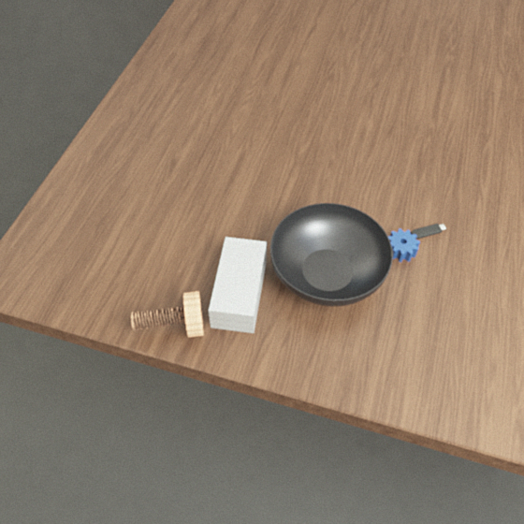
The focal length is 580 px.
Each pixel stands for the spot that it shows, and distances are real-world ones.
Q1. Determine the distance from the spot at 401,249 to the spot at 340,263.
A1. 75 millimetres

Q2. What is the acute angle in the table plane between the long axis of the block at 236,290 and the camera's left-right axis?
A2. 82 degrees

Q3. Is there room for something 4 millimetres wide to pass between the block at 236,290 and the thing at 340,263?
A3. yes

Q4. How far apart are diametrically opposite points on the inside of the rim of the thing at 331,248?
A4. 136 millimetres

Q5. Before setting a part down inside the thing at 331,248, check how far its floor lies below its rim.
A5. 41 millimetres

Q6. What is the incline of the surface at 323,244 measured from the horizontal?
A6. 23 degrees

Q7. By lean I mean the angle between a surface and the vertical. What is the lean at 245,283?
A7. 90 degrees

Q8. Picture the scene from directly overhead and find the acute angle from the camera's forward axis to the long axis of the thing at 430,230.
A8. 71 degrees

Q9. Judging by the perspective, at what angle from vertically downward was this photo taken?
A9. 36 degrees

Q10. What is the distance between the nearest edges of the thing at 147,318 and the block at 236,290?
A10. 8 millimetres

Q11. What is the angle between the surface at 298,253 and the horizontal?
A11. 25 degrees

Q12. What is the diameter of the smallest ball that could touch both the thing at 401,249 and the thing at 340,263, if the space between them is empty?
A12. 15 millimetres

